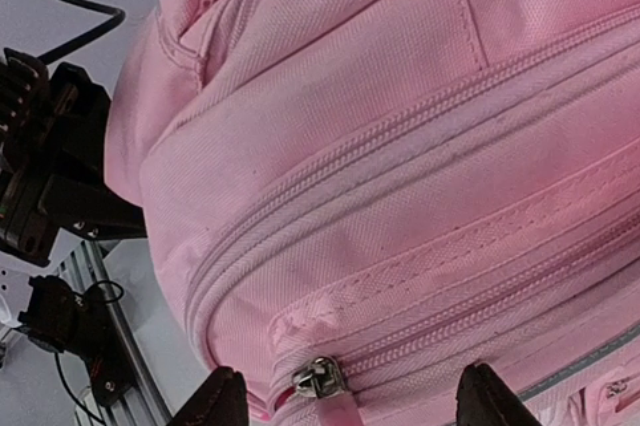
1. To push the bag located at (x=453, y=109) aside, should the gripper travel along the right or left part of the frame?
right
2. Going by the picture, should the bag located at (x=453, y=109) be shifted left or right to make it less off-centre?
left
